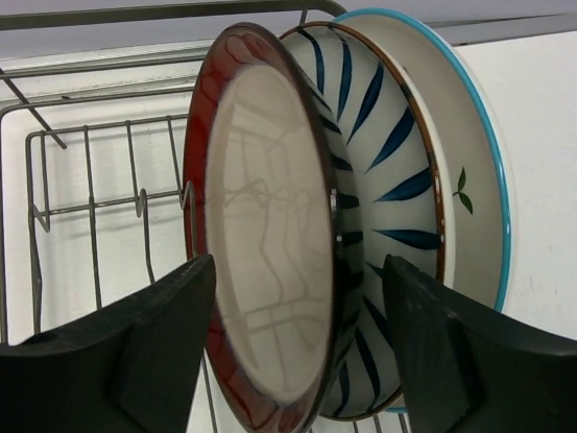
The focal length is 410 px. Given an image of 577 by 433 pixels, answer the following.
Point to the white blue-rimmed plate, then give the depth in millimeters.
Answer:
[467,167], 140 millimeters

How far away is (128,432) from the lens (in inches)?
3.16

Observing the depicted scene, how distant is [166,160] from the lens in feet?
1.077

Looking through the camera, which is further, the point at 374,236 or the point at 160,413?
the point at 374,236

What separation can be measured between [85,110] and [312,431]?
30.0 centimetres

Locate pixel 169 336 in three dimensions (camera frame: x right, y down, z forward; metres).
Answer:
(-0.029, 0.030, 0.103)

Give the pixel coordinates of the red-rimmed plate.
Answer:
(270, 292)

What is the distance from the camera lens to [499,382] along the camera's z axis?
61mm

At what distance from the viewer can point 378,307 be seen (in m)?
0.162

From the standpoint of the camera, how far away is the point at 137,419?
0.275ft

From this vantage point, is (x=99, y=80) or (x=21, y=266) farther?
(x=99, y=80)

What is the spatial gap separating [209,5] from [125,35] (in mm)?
134

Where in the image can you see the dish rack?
(155, 11)

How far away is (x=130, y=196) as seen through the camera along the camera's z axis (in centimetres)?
31.7

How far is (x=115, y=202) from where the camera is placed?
1.001 feet

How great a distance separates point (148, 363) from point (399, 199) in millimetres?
105

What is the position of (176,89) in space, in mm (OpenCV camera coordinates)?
(-93, -106, 340)

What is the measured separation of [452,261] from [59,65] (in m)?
0.345

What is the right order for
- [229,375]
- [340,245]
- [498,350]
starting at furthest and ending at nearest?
[229,375]
[340,245]
[498,350]

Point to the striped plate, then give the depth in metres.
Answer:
[384, 158], 0.165 metres

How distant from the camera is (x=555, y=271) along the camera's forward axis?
349 millimetres
